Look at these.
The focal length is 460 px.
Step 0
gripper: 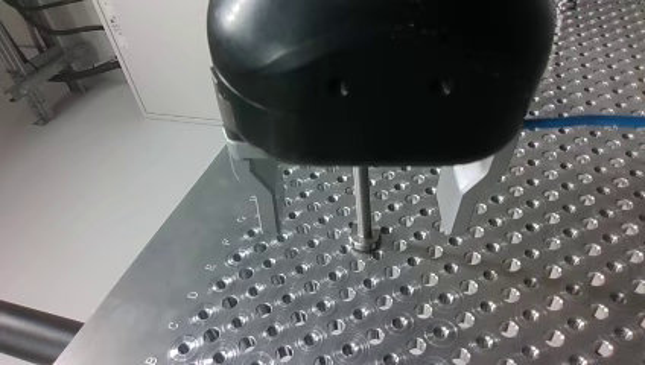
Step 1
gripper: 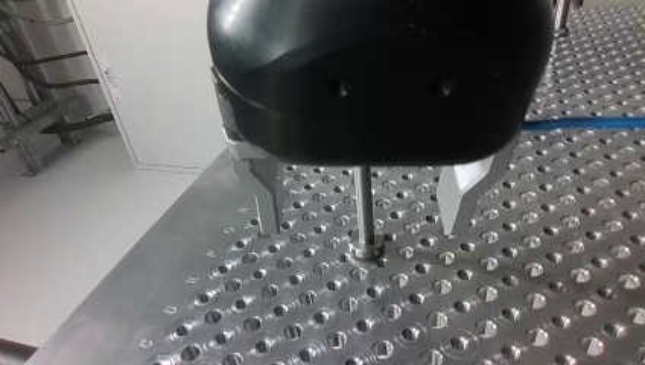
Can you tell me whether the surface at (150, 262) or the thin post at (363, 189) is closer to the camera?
the thin post at (363, 189)
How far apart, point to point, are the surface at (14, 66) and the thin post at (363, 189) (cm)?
approximately 196.3 centimeters
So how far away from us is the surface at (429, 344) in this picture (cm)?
approximately 19.4 centimeters
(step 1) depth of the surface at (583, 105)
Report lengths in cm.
approximately 34.9 centimeters
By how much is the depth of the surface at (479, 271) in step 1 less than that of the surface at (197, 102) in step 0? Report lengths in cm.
141.0 centimeters
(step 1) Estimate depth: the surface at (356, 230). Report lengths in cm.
approximately 25.8 centimeters
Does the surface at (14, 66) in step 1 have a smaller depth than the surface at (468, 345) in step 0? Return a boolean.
false
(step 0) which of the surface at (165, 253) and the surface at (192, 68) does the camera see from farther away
the surface at (192, 68)
